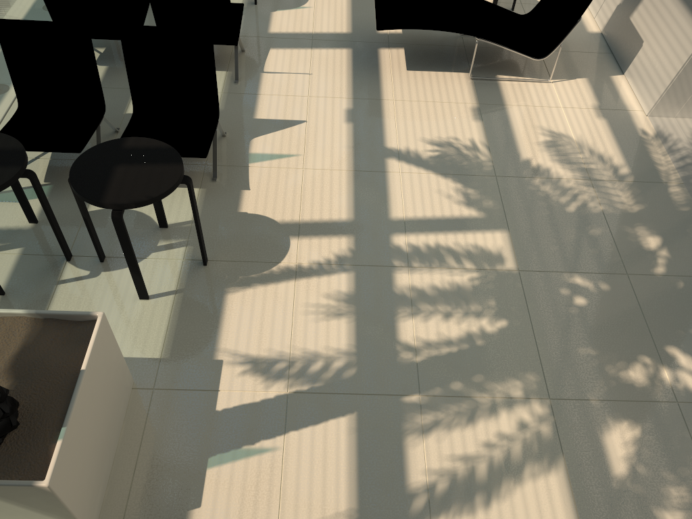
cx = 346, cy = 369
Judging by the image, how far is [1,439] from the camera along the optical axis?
2.66 metres

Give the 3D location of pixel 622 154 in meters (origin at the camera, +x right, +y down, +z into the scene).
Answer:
(2.49, -1.93, 5.31)

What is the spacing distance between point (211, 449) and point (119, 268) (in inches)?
65.2

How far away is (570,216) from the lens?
4762 millimetres

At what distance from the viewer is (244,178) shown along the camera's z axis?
4.87m

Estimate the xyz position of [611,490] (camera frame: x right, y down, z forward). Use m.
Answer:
(1.51, 0.69, 3.35)

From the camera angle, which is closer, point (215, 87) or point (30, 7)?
point (215, 87)

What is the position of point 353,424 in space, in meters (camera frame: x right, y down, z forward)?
(0.05, 0.33, 3.53)

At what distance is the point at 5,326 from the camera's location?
3.07m

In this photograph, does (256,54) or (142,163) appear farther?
(256,54)

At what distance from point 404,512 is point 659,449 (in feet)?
5.31

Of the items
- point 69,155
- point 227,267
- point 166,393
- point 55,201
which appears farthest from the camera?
point 69,155

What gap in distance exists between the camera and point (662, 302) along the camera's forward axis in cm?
424

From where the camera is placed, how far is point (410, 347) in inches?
153

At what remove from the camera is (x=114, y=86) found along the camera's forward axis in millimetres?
5593

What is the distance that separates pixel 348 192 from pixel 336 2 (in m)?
3.48

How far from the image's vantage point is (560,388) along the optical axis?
375cm

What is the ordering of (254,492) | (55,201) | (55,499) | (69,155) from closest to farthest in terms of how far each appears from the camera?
(55,499), (254,492), (55,201), (69,155)

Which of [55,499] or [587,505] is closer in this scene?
[55,499]

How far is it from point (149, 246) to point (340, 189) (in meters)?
1.60

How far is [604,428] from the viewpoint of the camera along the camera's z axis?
141 inches

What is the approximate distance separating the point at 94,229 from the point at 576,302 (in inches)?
134

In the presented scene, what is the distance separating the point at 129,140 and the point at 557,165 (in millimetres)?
3539
